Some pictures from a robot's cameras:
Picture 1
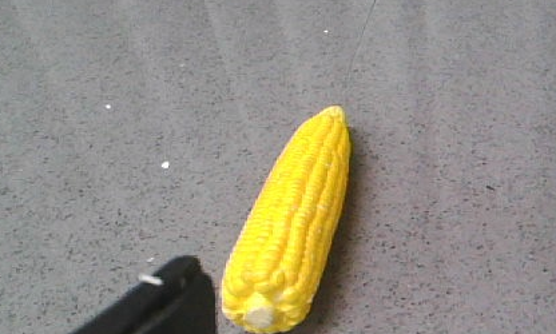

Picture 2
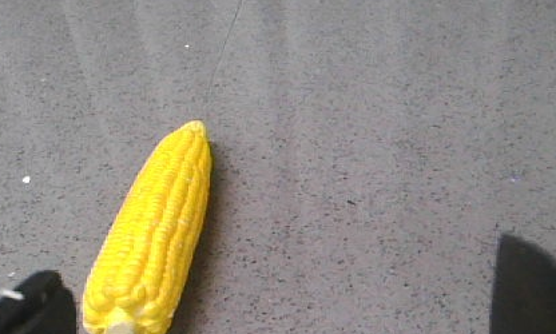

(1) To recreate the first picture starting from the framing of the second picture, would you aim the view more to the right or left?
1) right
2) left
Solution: 2)
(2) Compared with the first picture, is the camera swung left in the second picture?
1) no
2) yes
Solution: 1)
